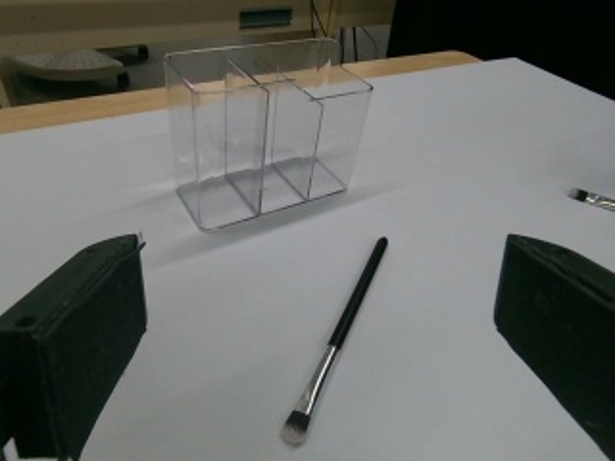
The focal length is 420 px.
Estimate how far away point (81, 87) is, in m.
1.766
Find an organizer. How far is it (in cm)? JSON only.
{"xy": [270, 104], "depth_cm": 24.4}
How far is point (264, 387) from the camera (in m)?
0.207
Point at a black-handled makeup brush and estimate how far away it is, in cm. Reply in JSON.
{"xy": [295, 427], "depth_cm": 19.1}
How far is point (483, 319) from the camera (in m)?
0.251
